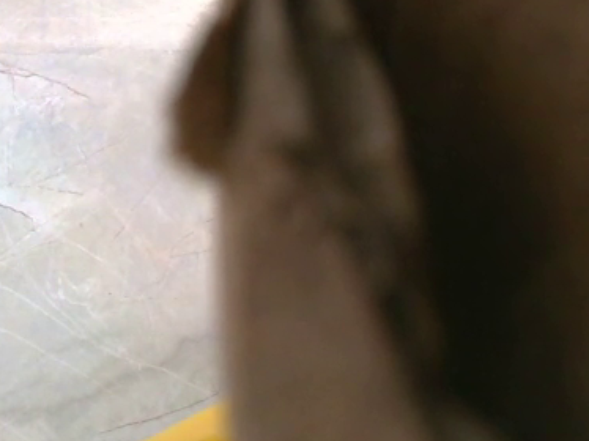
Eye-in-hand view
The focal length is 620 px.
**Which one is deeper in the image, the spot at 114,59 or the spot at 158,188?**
spot at 114,59

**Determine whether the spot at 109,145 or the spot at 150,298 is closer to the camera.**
spot at 150,298

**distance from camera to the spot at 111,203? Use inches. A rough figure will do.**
8

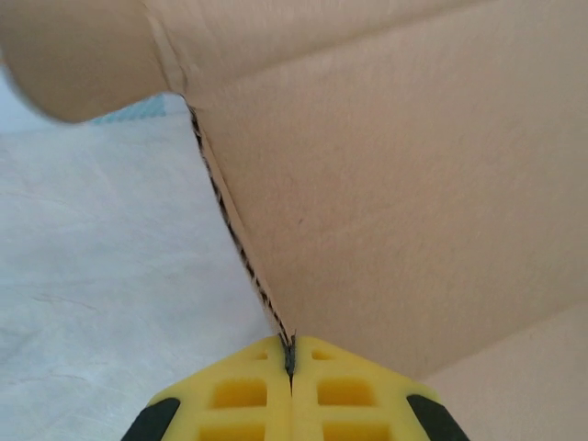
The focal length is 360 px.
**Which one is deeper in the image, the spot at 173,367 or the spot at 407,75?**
spot at 173,367

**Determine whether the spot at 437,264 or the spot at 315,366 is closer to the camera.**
spot at 315,366

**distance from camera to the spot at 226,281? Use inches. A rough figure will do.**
13

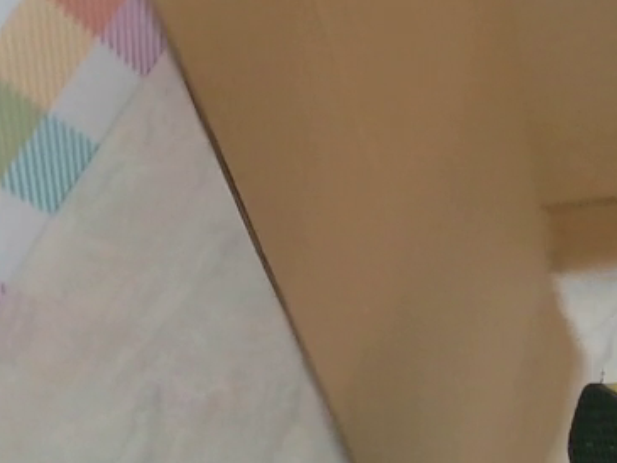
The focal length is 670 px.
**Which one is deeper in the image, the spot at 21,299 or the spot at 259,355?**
spot at 21,299

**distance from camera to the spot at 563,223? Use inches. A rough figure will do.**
17

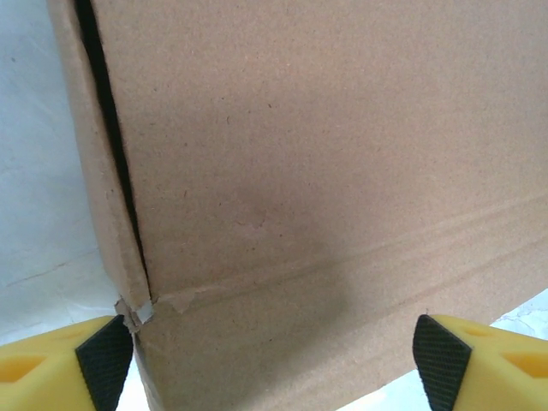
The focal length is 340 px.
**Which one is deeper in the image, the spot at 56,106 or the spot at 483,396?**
spot at 56,106

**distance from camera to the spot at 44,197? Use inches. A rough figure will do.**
4

